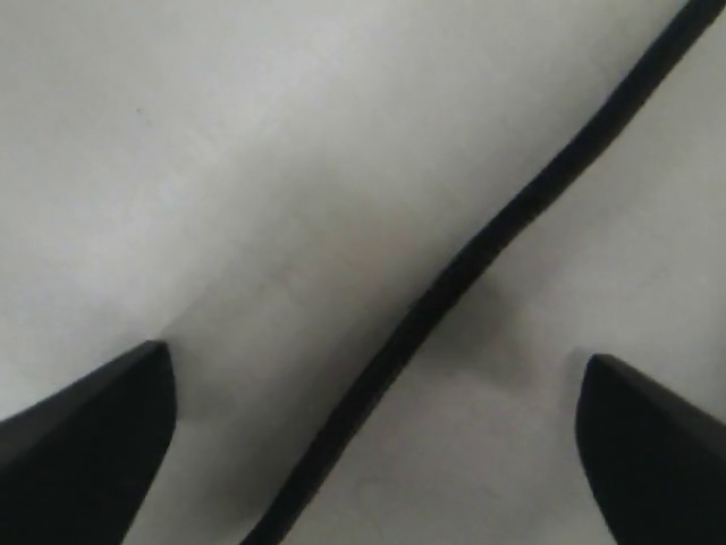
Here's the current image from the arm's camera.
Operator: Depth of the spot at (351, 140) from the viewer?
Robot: ~11.8 centimeters
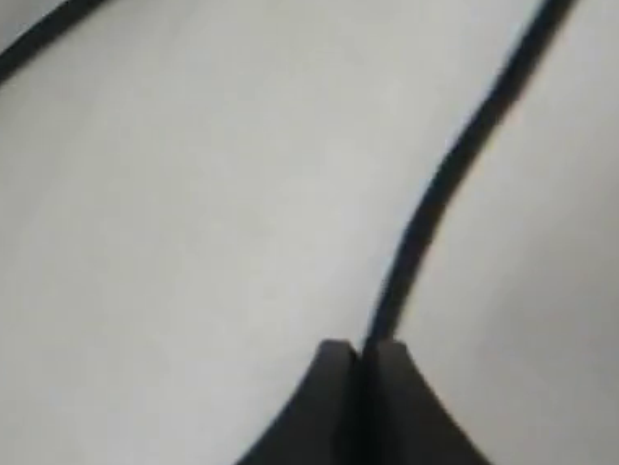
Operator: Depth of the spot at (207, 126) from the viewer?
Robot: ~22.5 centimeters
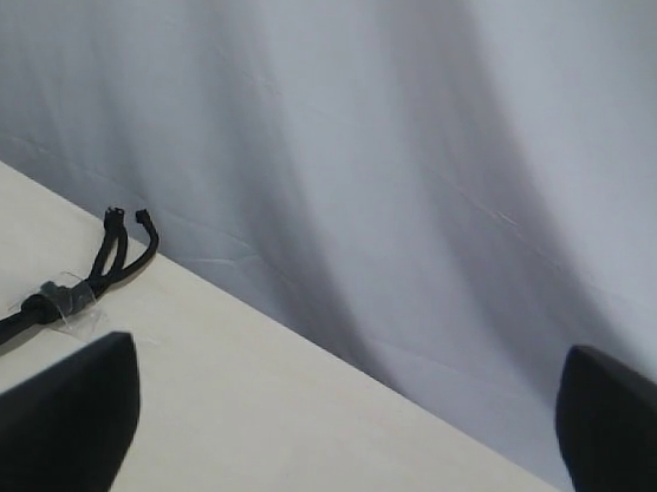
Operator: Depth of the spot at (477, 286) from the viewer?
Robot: ~77.7 centimeters
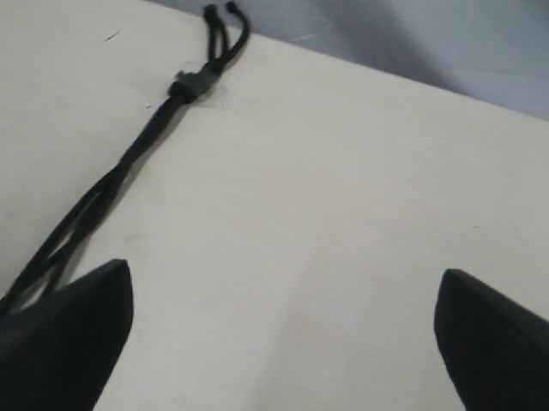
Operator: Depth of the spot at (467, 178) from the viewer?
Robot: ~36.5 centimeters
